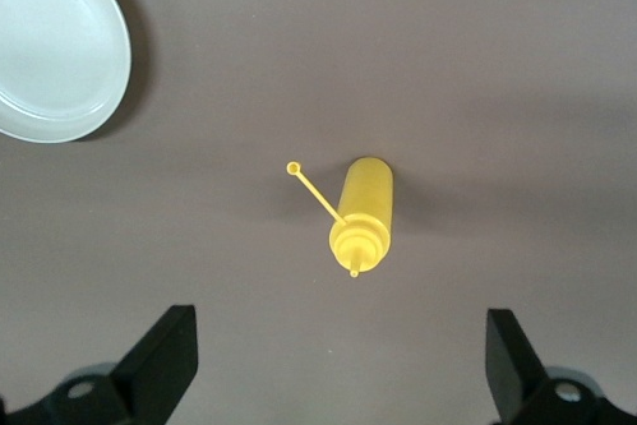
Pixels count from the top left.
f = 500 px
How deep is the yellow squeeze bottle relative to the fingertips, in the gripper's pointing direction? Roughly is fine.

Approx. 8 inches

